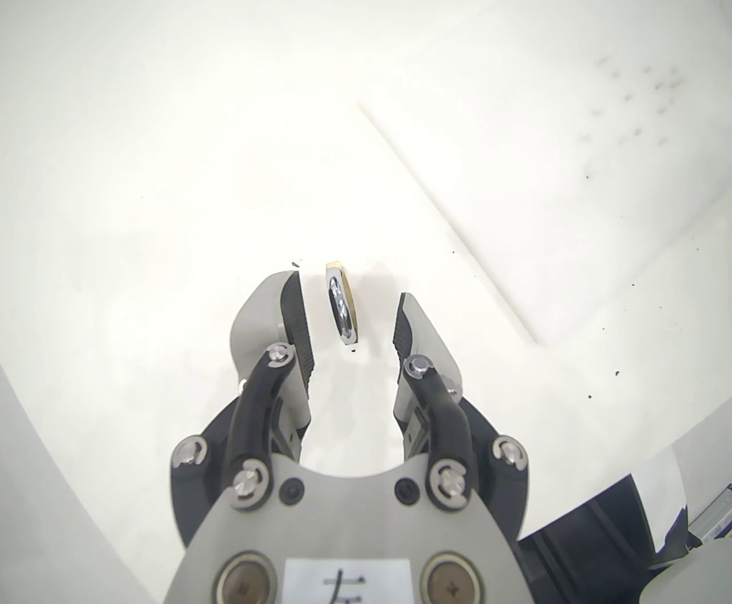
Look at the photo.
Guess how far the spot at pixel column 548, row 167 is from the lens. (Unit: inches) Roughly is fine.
7 in.
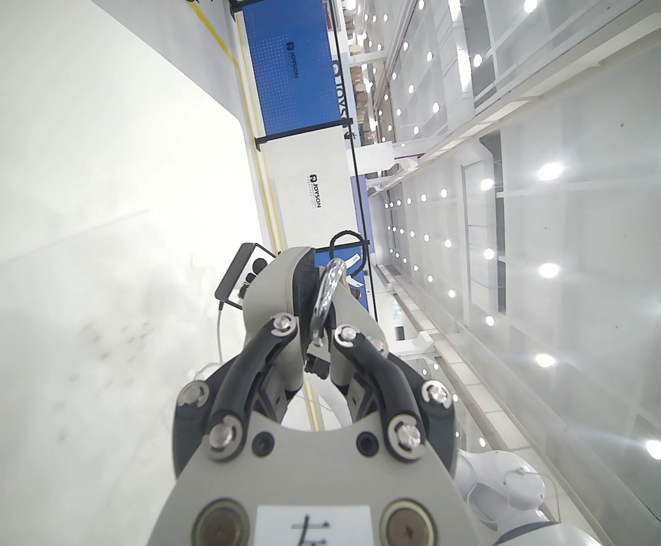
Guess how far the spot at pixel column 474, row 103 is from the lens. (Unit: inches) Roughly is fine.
166 in.
